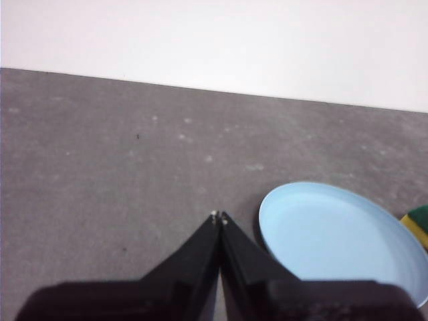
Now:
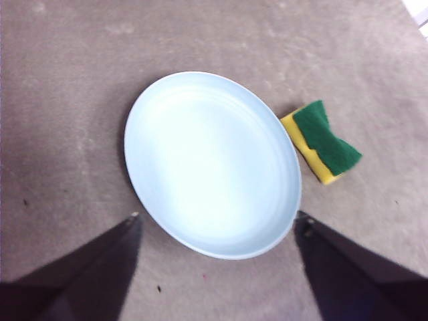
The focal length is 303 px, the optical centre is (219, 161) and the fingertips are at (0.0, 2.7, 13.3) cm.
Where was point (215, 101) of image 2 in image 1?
[329, 204]
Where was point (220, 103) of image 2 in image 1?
[334, 206]
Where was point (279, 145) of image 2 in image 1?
[398, 235]
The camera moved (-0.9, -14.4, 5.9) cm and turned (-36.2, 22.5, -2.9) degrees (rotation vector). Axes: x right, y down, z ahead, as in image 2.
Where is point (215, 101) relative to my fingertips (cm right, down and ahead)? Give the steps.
In image 1: (329, 204)
Lens distortion: small
Corrected for the turn = (329, 204) rotated by (36.2, -22.5, 2.9) degrees = (210, 3)
Shift in y = 3 - 101 = -98 px
Pixels from centre = 3 - 161 = -158 px
Depth = (focal length · move down - pixels from centre · move ahead) / shift = (303 · (-14.4) - (-158) · 5.9) / (-98) = (-4363.2 - (-932.2)) / (-98) = -3431 / (-98) = 35.0 cm
Right of the camera = (x - centre x) · depth / focal length = (215 - 219) · 35.0 / 303 = -0.5 cm
Down from the camera = (y - centre y) · depth / focal length = (101 - 161) · 35.0 / 303 = -6.9 cm
Offset = (right, down, depth) - fingertips = (-0.5, -6.9, 35.0) - (0.0, 2.7, 13.3) = (-0.5, -9.6, 21.7) cm
Between the fingers? no
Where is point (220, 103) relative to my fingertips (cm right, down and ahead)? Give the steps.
In image 1: (334, 206)
Lens distortion: small
Corrected for the turn = (334, 206) rotated by (36.2, -22.5, 2.9) degrees = (214, 6)
Shift in y = 6 - 103 = -97 px
Pixels from centre = 6 - 161 = -155 px
Depth = (focal length · move down - pixels from centre · move ahead) / shift = (303 · (-14.4) - (-155) · 5.9) / (-97) = (-4363.2 - (-914.5)) / (-97) = -3448.7 / (-97) = 35.6 cm
Right of the camera = (x - centre x) · depth / focal length = (220 - 219) · 35.6 / 303 = 0.1 cm
Down from the camera = (y - centre y) · depth / focal length = (103 - 161) · 35.6 / 303 = -6.8 cm
Offset = (right, down, depth) - fingertips = (0.1, -6.8, 35.6) - (0.0, 2.7, 13.3) = (0.1, -9.5, 22.3) cm
Between the fingers? no
